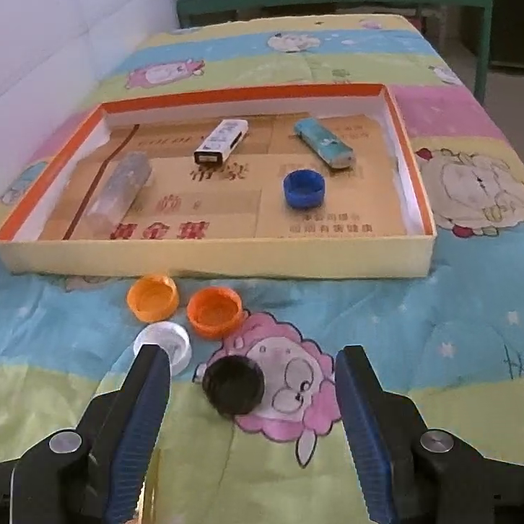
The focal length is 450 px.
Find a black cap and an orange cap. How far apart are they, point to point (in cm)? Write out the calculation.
Black cap: pixel (233, 379), depth ≈ 21.2 cm
Orange cap: pixel (153, 298), depth ≈ 26.6 cm
Gap across the image ≈ 6.1 cm
Depth gap = 26.6 − 21.2 = 5.4 cm
Distance = √(gap across the image² + depth gap²) = √(6.1² + 5.4²) = 8.1 cm
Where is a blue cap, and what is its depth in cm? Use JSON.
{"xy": [301, 184], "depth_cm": 32.9}
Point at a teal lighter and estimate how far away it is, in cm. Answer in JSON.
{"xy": [325, 144], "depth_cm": 35.5}
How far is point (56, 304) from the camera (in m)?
0.273
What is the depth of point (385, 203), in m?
0.314
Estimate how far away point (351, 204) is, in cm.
31.6
